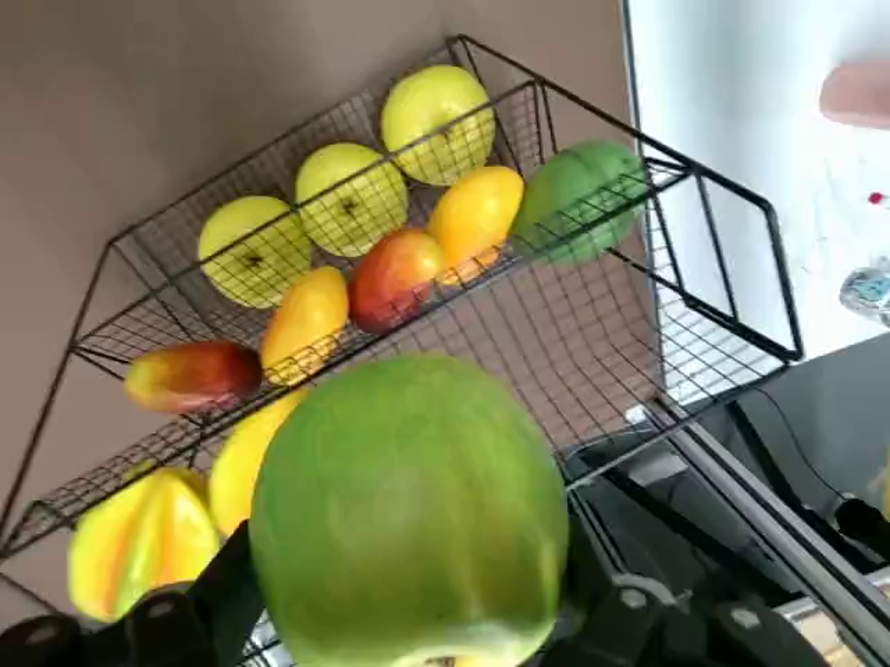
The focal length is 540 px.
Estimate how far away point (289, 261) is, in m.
0.537
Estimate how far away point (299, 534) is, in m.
0.110
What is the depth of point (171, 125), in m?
0.538
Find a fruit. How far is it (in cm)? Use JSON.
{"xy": [409, 521], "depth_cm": 10.6}
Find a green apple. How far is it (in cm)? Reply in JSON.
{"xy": [363, 209], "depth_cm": 52.1}
